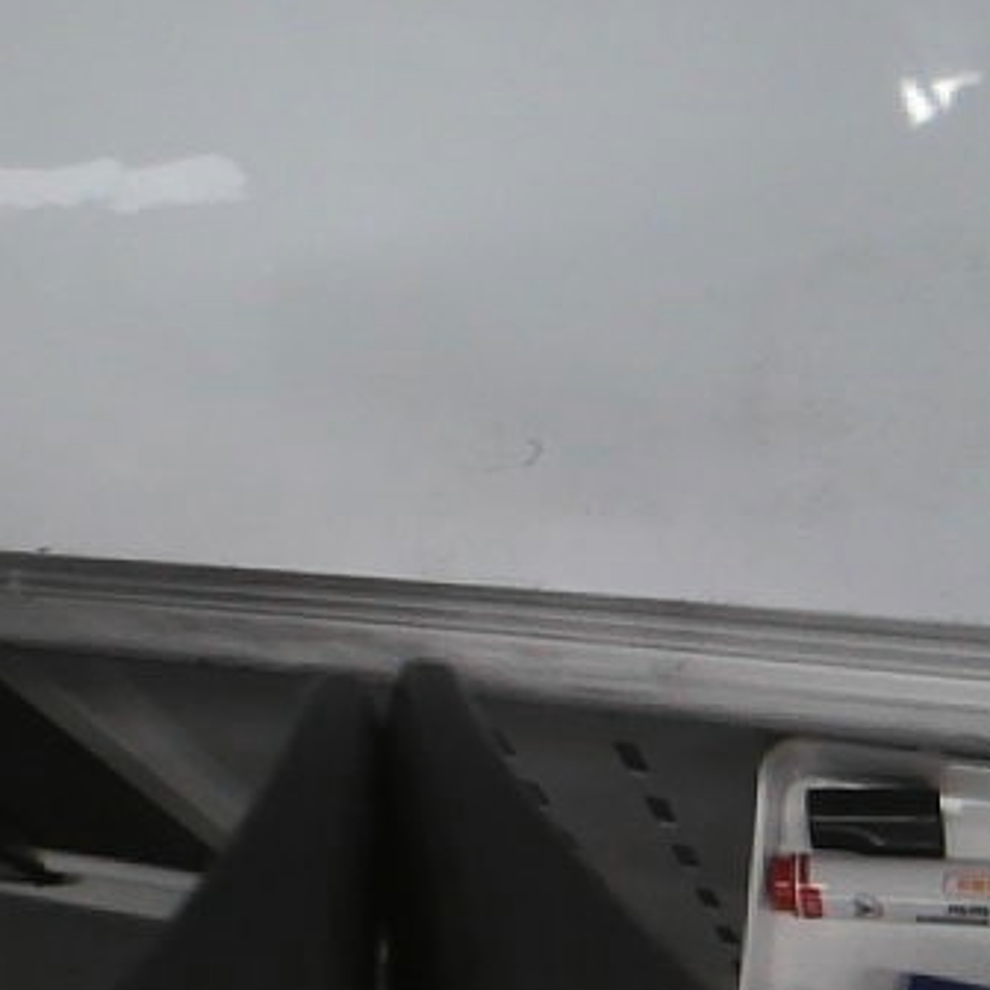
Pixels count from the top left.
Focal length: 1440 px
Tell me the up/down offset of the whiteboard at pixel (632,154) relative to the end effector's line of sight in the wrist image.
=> 2.8 cm up
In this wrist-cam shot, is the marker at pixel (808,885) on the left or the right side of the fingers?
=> right
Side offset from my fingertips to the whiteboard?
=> 3.8 cm right
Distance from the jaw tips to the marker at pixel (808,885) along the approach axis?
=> about 18.3 cm
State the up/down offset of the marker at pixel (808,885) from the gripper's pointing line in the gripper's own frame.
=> 16.1 cm down
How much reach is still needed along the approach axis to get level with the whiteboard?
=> about 11.5 cm
